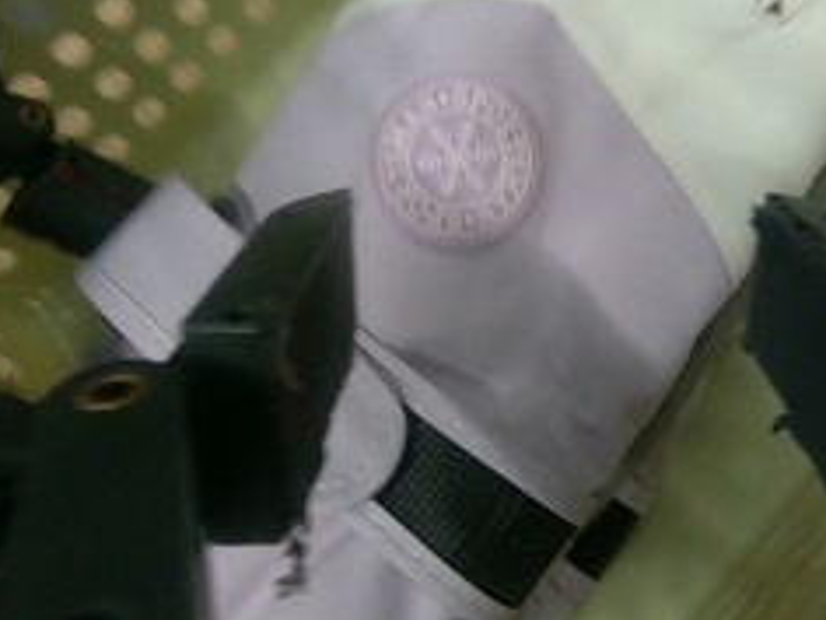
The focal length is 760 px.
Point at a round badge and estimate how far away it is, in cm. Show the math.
Position in the image: (453, 166)
Edge pixels: (376, 161), (537, 161)
Apparent size = 537 − 376 = 161 px
Actual size ≈ 2.5 cm
Distance = focal length × actual size / apparent size = 760 × 2.5 / 161 = 11.8 cm
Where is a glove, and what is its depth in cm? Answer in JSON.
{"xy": [526, 166], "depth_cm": 11.4}
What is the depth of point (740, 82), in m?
0.121
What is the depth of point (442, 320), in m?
0.111
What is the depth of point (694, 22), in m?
0.129
